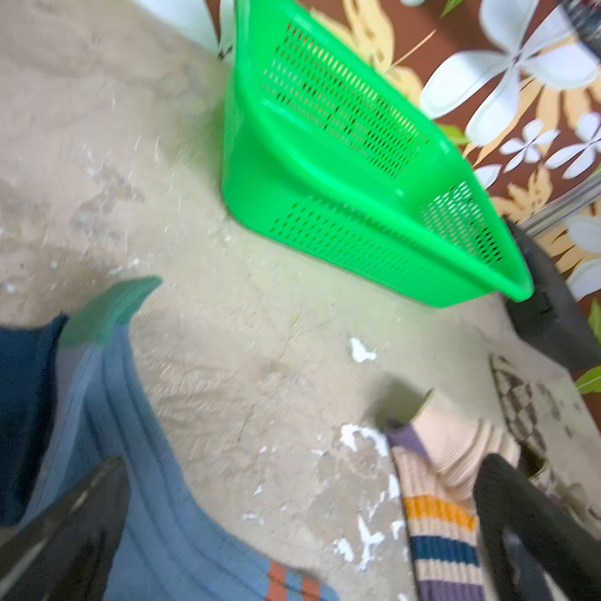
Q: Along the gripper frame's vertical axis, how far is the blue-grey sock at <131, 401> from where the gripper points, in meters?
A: 0.043 m down
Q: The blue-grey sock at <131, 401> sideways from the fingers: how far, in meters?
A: 0.085 m to the left
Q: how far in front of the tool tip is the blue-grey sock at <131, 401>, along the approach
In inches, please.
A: 2.6 in
